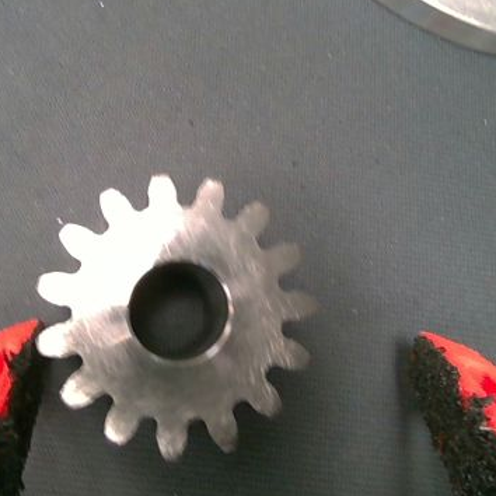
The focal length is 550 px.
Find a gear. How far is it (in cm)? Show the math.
Position in the image: (175, 391)
Endpoints: (71, 407), (257, 242)
Size in pixels = √((257 - 71)² + (407 - 242)²) = 249 px
Actual size ≈ 3.5 cm
Depth = focal length · actual size / size in pixels = 550 · 3.5 / 249 = 7.7 cm
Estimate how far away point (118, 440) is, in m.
0.074
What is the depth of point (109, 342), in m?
0.077
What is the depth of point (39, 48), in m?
0.110
